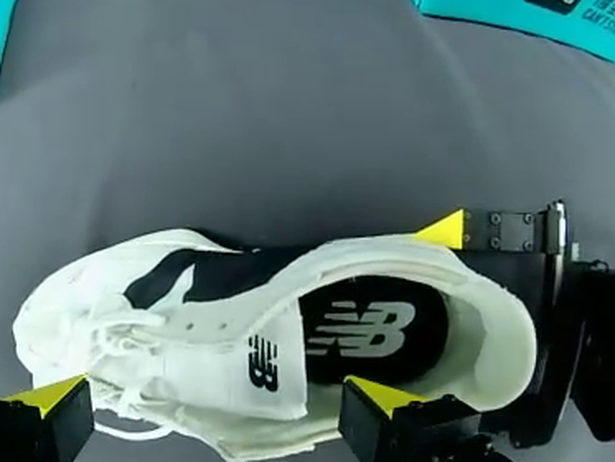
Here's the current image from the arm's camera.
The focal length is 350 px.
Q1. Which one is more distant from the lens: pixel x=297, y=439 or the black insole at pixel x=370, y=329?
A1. The black insole at pixel x=370, y=329.

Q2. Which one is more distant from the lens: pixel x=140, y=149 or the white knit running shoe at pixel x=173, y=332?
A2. Pixel x=140, y=149.

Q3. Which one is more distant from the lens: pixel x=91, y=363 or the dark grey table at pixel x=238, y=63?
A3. The dark grey table at pixel x=238, y=63.

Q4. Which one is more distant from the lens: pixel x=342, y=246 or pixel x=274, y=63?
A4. Pixel x=274, y=63.

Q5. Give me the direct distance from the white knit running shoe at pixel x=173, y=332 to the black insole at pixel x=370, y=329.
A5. About 4.0 in.

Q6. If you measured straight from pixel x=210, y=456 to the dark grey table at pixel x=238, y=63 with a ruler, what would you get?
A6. About 11.1 in.

